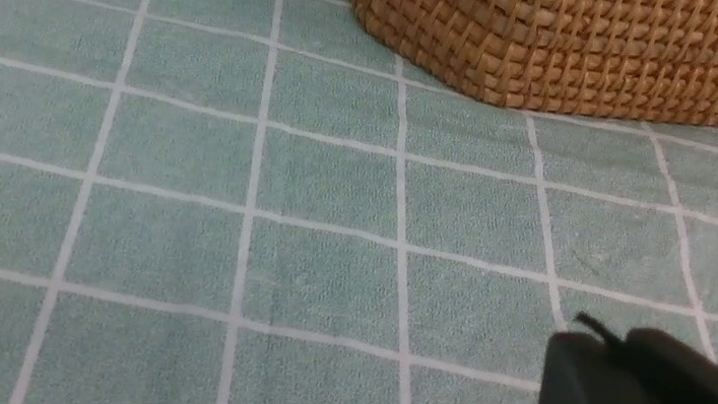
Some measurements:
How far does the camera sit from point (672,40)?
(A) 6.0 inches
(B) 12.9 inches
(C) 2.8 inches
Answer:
(B)
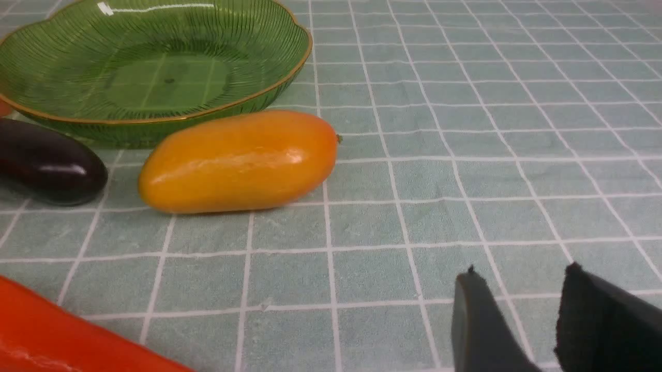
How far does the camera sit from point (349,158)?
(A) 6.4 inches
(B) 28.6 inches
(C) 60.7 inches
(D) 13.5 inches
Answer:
(D)
